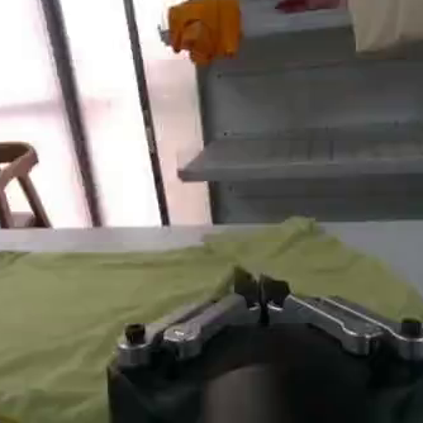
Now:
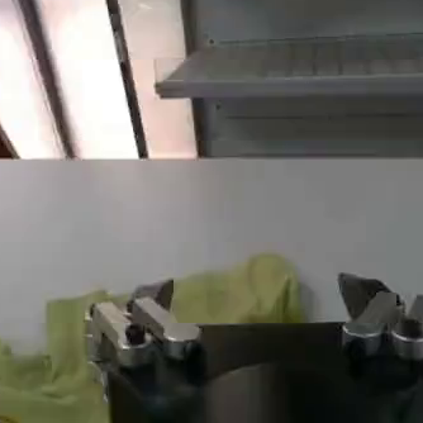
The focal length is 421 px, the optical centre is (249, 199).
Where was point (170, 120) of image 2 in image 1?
[190, 199]
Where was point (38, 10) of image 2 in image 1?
[80, 111]
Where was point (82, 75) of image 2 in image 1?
[114, 163]
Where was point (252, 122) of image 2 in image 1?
[261, 200]
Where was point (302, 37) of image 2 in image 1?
[301, 128]
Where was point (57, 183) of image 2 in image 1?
[110, 242]
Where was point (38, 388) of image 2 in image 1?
[112, 351]
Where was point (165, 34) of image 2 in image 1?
[186, 128]
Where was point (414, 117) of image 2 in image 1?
[404, 193]
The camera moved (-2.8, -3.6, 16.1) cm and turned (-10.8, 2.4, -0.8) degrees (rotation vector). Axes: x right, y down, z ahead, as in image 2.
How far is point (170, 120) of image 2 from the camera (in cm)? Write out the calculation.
Same point in image 1: (190, 199)
Lens distortion: small
Corrected for the turn = (190, 199) rotated by (10.8, -2.4, 0.8) degrees = (171, 117)
Shift in y = 117 - 120 = -3 px, too small to triangulate
Estimated depth: about 155.3 cm
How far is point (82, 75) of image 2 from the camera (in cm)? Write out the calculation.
Same point in image 1: (114, 163)
Lens distortion: small
Corrected for the turn = (114, 163) rotated by (10.8, -2.4, 0.8) degrees = (90, 77)
Shift in x = 90 - 82 = 8 px, too small to triangulate
Estimated depth: about 164.9 cm
